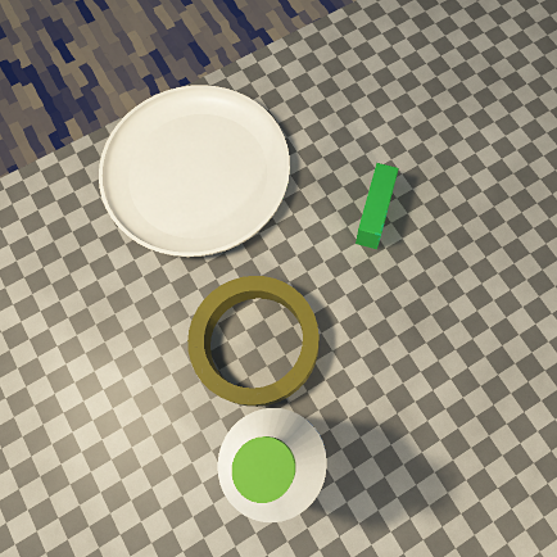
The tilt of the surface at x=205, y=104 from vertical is 68°.
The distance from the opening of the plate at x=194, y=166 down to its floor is 13 millimeters.
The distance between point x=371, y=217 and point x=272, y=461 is 224 millimeters.
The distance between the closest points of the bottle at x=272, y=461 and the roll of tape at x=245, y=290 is 9 millimeters.
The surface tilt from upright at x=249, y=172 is 90°.
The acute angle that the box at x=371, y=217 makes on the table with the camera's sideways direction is 73°.
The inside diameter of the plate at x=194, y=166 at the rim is 158 millimeters.
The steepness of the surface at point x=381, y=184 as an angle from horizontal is 0°.
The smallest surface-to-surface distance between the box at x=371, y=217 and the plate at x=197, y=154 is 69 millimeters.
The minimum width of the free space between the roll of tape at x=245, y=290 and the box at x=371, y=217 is 69 millimeters.
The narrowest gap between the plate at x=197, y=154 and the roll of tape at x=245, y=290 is 30 millimeters.
